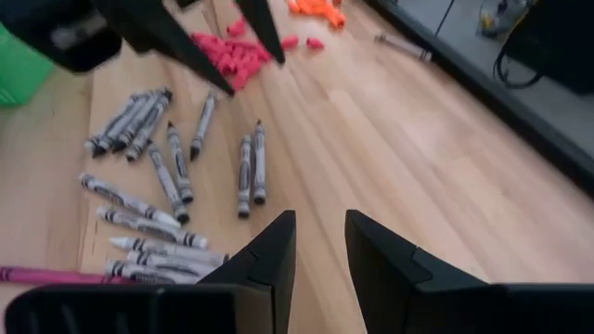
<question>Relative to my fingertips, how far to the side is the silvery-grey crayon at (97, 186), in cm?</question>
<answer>Left by 15.8 centimetres.</answer>
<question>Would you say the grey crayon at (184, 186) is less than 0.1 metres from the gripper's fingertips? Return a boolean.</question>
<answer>False</answer>
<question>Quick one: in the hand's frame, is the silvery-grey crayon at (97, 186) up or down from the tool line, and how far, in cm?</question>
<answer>Down by 3.5 centimetres.</answer>
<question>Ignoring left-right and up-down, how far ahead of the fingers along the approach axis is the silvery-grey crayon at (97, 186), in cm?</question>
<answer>10.7 centimetres.</answer>
